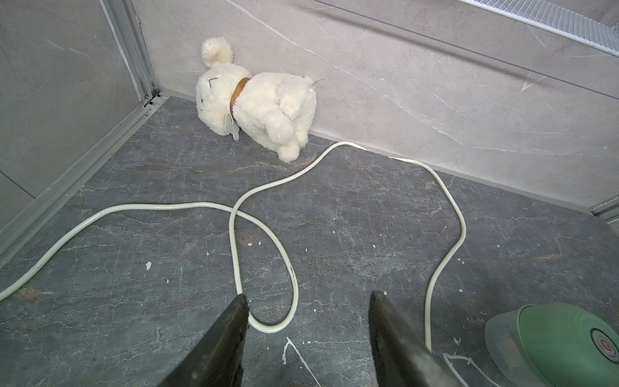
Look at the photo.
Measured sideways from the fingers, the position of the mint green grinder is 27.1 centimetres right.
